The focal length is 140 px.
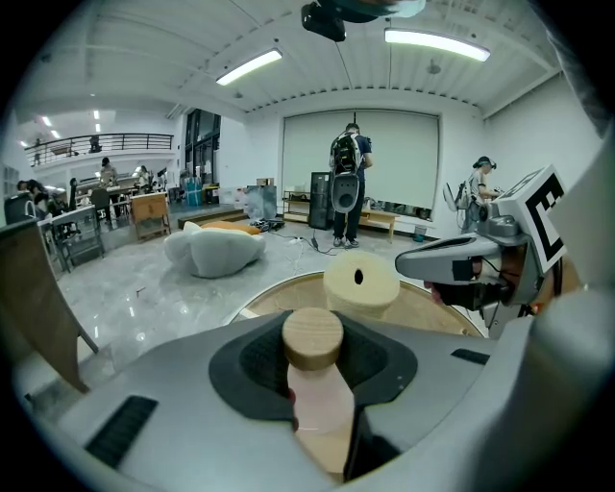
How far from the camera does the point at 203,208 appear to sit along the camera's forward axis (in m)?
3.435

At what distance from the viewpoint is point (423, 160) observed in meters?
2.264

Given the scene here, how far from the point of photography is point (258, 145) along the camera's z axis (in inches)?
134.50

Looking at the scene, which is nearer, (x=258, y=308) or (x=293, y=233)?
(x=258, y=308)

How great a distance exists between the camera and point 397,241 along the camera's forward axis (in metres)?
2.389

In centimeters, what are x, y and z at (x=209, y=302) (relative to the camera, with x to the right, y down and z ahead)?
(-70.3, 41.6, 87.3)

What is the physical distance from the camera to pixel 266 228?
2492mm

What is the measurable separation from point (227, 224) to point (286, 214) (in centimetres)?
201.9

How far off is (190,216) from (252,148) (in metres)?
2.496

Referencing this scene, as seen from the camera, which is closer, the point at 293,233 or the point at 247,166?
the point at 293,233

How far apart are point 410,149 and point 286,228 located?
3045 millimetres

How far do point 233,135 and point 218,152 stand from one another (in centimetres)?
132.2

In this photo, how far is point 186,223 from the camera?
1.016m

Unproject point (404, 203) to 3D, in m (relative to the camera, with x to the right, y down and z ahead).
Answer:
(2.038, -0.863, 2.701)

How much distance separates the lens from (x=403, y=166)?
2.485 meters

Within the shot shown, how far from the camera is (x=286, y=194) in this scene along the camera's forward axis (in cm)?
369.3

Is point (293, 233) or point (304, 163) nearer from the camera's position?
point (293, 233)
